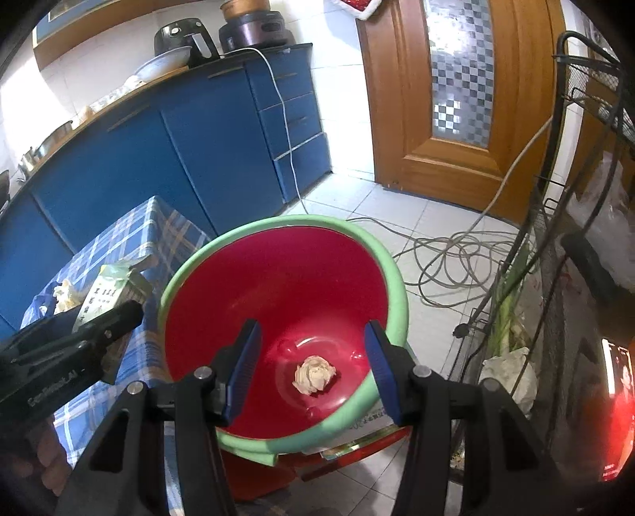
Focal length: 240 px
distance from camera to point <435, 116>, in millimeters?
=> approx. 769 millimeters
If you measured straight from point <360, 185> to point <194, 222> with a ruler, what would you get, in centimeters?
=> approx. 86.2 centimeters
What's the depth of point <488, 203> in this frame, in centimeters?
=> approx. 88.0 centimeters
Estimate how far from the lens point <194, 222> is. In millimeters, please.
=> approx. 817 millimeters
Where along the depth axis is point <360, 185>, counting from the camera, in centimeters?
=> approx. 125.6 centimeters
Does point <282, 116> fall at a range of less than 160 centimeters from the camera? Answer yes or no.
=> yes
